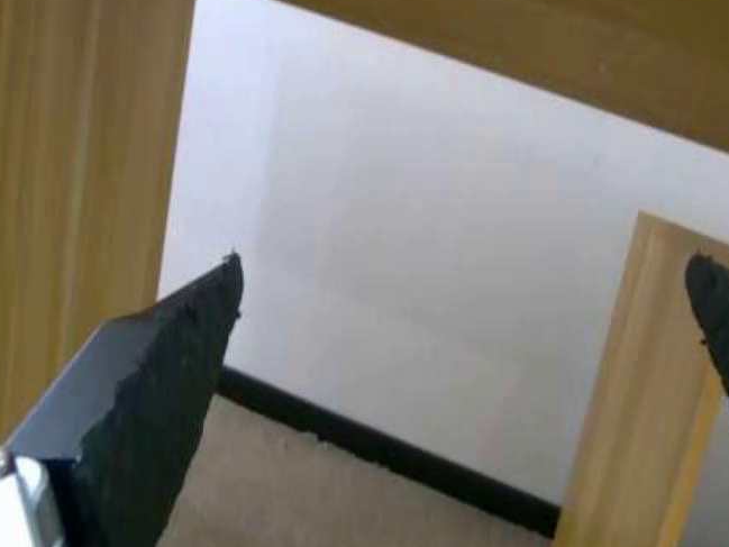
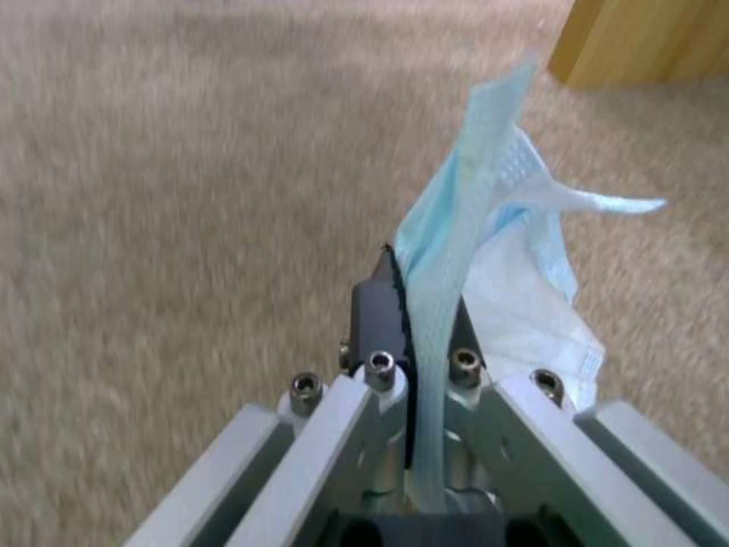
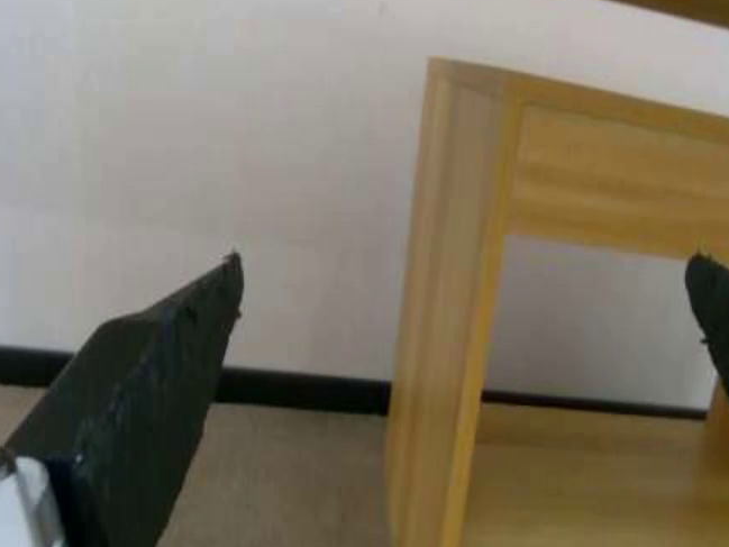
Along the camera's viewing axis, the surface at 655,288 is 37 inches out.
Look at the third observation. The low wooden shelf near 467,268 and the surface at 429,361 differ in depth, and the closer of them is the low wooden shelf near 467,268.
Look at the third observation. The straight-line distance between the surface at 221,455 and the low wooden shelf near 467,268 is 21 inches.
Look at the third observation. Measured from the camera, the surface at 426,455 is 21 inches away.
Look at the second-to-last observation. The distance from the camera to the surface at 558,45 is 10 inches.
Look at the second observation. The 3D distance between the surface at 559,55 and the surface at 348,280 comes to 9 inches.
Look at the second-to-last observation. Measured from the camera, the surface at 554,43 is 11 inches away.
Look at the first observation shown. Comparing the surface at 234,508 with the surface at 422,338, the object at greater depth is the surface at 422,338.
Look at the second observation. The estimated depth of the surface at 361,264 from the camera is 5 inches.
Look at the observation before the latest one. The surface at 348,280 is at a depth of 5 inches.
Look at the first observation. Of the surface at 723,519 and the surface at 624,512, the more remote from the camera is the surface at 723,519.
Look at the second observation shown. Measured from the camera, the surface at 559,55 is 10 inches away.
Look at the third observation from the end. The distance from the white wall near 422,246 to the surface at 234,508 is 17 inches.
